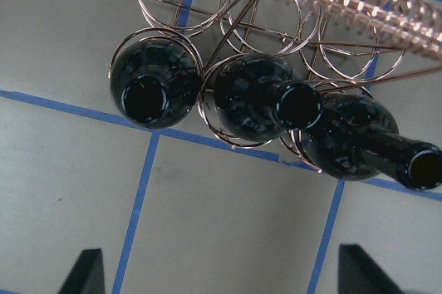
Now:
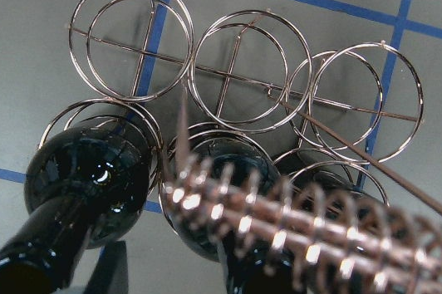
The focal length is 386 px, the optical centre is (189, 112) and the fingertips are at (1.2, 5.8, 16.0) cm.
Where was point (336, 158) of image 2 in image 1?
[340, 80]
